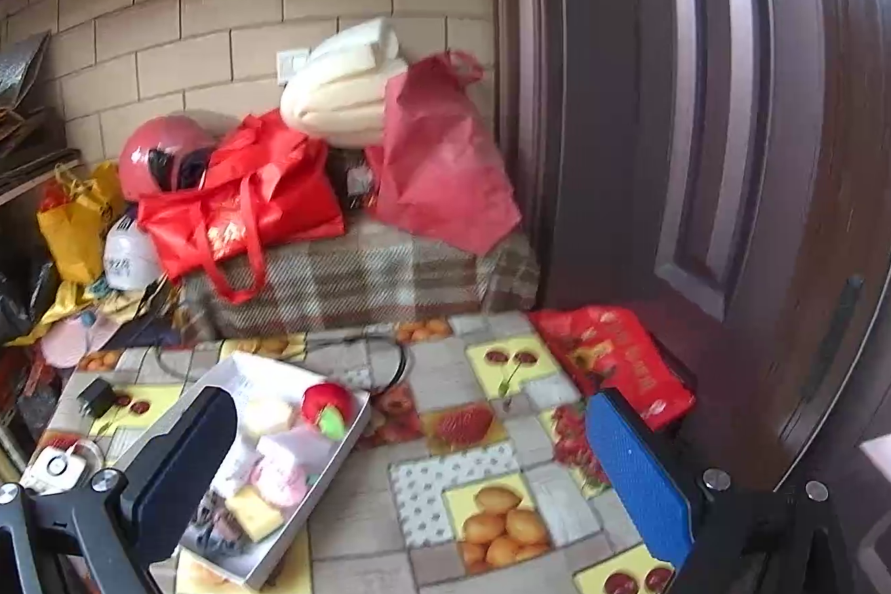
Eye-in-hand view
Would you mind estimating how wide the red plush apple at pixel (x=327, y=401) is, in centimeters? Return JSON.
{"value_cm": 7.1}
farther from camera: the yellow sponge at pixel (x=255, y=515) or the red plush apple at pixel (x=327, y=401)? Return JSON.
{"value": "red plush apple"}
